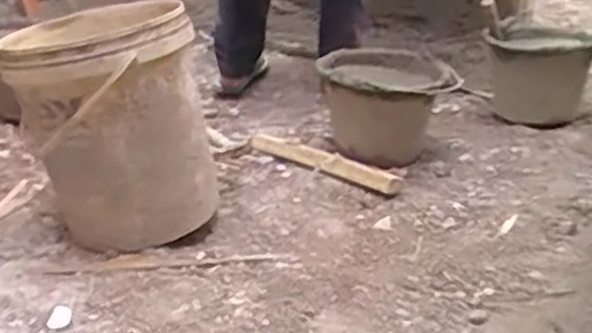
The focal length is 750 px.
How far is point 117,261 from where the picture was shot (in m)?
1.23

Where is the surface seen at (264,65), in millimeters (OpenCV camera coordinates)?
(-93, -306, 2265)

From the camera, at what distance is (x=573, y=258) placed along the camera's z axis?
1.24 metres

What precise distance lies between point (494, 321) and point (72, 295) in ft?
2.08

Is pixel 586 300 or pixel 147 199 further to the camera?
pixel 147 199

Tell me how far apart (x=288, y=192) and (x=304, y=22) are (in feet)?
3.23

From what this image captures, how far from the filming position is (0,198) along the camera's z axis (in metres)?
1.46

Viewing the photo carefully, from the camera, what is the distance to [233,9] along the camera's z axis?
1936 mm

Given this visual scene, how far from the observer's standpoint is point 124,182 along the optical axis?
1.20 metres

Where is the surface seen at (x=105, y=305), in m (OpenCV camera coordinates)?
(-0.283, 0.207, 1.129)

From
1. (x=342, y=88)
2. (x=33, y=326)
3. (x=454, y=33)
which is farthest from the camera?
(x=454, y=33)

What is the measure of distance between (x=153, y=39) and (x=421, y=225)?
0.57 m

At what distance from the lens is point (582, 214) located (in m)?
1.38

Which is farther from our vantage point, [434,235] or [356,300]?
[434,235]

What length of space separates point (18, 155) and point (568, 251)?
3.754 ft

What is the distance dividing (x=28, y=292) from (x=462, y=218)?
2.465 ft

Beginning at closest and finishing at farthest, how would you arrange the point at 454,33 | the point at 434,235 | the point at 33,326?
the point at 33,326
the point at 434,235
the point at 454,33

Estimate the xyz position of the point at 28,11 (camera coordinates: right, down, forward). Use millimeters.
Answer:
(-732, -425, 2079)

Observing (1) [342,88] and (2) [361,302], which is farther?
(1) [342,88]

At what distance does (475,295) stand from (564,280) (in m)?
0.15

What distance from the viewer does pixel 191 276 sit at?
3.943ft

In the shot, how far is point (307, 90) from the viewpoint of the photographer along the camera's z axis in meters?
2.06

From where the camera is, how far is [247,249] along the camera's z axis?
1.28 meters
